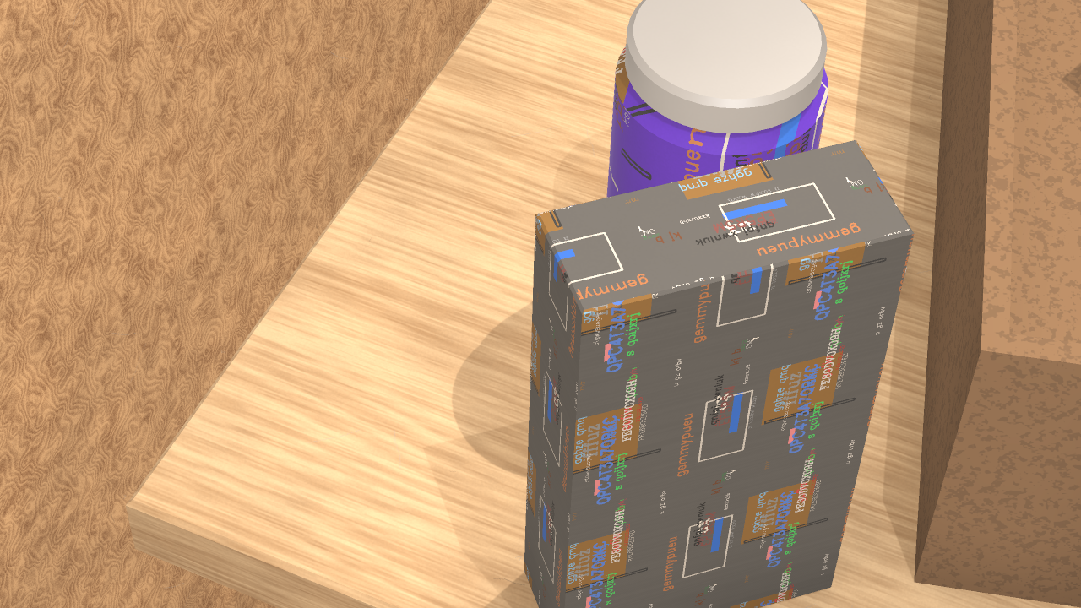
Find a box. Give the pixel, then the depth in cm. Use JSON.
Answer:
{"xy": [707, 382], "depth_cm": 57.0}

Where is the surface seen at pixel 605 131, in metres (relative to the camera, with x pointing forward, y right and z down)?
(0.820, 0.026, -0.068)

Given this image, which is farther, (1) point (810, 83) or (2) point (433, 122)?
(2) point (433, 122)

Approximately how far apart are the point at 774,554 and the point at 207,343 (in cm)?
50.5

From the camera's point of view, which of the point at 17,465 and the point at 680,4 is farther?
the point at 17,465

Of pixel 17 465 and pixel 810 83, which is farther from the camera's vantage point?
pixel 17 465

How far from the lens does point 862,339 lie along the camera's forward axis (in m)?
0.580

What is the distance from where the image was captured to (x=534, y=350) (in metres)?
0.592

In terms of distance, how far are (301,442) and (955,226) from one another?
0.780ft

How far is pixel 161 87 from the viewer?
94.4cm

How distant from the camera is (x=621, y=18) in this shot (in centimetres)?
86.4

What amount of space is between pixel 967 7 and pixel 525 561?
0.280 meters

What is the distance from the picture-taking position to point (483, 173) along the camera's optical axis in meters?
0.803

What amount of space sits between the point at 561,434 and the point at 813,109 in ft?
0.518

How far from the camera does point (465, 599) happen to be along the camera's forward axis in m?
0.675

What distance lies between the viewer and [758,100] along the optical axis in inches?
25.63

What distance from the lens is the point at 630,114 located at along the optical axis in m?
0.673

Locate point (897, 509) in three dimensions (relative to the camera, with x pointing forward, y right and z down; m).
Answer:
(0.703, 0.121, 0.070)
